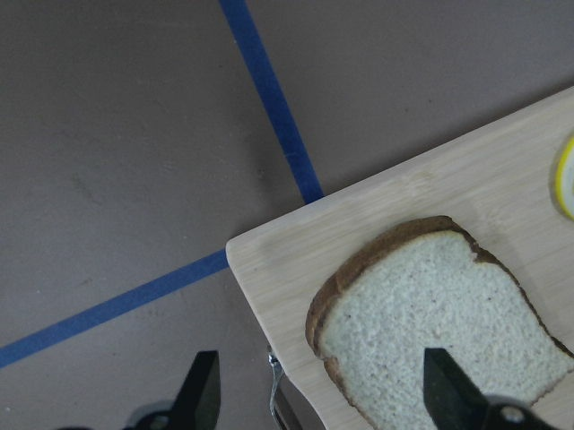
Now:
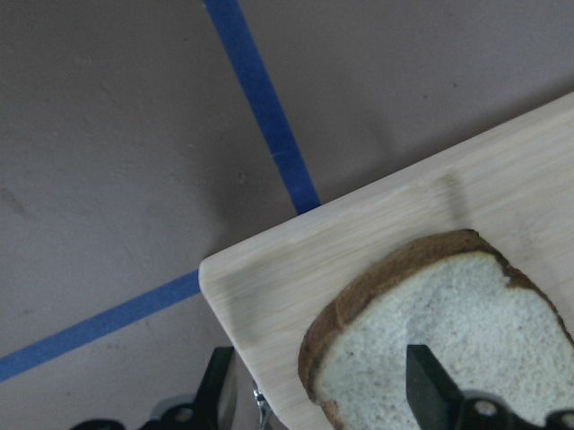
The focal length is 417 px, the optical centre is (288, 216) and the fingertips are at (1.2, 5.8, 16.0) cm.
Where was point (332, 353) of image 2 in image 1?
[333, 315]
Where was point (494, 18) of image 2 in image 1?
[460, 48]
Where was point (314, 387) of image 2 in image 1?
[318, 344]
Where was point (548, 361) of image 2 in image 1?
[516, 330]
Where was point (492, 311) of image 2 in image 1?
[464, 282]
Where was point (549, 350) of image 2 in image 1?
[516, 320]
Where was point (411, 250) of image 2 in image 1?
[396, 230]
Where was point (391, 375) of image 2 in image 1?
[382, 337]
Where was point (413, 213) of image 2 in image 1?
[398, 202]
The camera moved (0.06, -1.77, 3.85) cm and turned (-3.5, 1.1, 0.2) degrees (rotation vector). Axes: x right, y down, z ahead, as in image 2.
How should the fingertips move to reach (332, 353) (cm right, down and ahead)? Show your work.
Match in image 1: (333, 315)
Lens distortion: small
Corrected for the turn = (333, 315) rotated by (3.5, -1.1, -0.2) degrees = (325, 288)
Disparity in y = 288 - 353 = -65 px
Pixels from centre = 288 - 216 = 72 px
Depth = (focal length * move down - pixels from centre * move ahead) / disparity = (417 * (-1.77) - 72 * 3.85) / (-65) = (-738.09 - 277.2) / (-65) = -1015.29 / (-65) = 15.6 cm
Right of the camera = (x - centre x) * depth / focal length = (332 - 288) * 15.6 / 417 = 1.6 cm
Down from the camera = (y - centre y) * depth / focal length = (353 - 216) * 15.6 / 417 = 5.1 cm
From the fingertips = (right, down, depth) - fingertips = (1.6, 5.1, 15.6) - (1.2, 5.8, 16.0) = (0.4, -0.7, -0.4) cm
Between the fingers? yes
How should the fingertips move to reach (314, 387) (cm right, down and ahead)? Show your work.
Match in image 1: (318, 344)
Lens distortion: small
Corrected for the turn = (318, 344) rotated by (3.5, -1.1, -0.2) degrees = (310, 316)
Disparity in y = 316 - 387 = -71 px
Pixels from centre = 316 - 216 = 100 px
Depth = (focal length * move down - pixels from centre * move ahead) / disparity = (417 * (-1.77) - 100 * 3.85) / (-71) = (-738.09 - 385) / (-71) = -1123.09 / (-71) = 15.8 cm
Right of the camera = (x - centre x) * depth / focal length = (314 - 288) * 15.8 / 417 = 1.0 cm
Down from the camera = (y - centre y) * depth / focal length = (387 - 216) * 15.8 / 417 = 6.5 cm
From the fingertips = (right, down, depth) - fingertips = (1.0, 6.5, 15.8) - (1.2, 5.8, 16.0) = (-0.2, 0.7, -0.2) cm
Between the fingers? yes
